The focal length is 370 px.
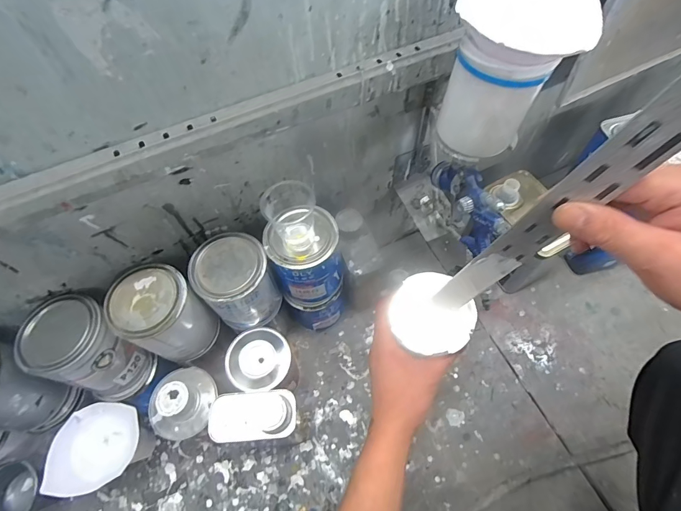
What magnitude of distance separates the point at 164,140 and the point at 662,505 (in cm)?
64.2

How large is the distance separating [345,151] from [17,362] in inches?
19.96

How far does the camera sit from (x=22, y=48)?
0.285m

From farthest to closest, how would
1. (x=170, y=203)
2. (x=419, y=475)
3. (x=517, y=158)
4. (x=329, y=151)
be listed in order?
1. (x=517, y=158)
2. (x=419, y=475)
3. (x=329, y=151)
4. (x=170, y=203)

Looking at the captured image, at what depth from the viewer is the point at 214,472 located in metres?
0.630

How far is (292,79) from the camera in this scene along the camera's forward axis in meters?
0.410

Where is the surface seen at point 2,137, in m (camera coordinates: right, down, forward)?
(-0.301, -0.105, 0.332)

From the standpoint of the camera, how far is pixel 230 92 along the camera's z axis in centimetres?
39.0

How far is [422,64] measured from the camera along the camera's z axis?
0.427 metres

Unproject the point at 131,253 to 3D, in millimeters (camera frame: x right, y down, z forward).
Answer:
(-288, -2, 513)

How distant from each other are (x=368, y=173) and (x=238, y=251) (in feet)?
0.783

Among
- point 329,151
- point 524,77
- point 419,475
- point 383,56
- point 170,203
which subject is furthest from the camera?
point 419,475

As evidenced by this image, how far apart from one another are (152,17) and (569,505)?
845mm

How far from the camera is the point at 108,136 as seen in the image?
36.8 cm

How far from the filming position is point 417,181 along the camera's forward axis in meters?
0.652

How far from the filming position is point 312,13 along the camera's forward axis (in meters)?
0.358

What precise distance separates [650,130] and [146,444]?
0.778 meters

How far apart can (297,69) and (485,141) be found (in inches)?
8.52

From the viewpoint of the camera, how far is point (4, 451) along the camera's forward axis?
551mm

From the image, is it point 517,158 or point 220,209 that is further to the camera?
point 517,158

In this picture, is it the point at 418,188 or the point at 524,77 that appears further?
the point at 418,188

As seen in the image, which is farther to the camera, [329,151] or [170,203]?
[329,151]

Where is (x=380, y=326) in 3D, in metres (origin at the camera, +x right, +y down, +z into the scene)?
(0.043, 0.076, 0.404)
